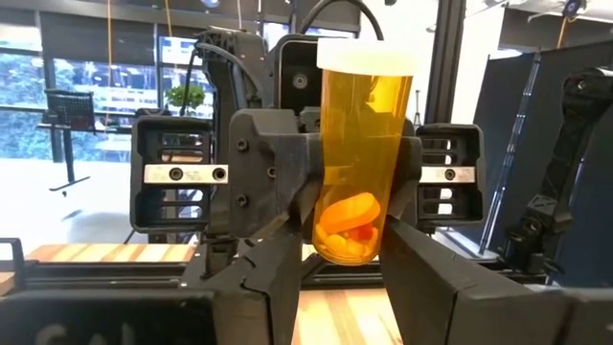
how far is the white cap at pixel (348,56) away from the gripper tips 5.9 centimeters.
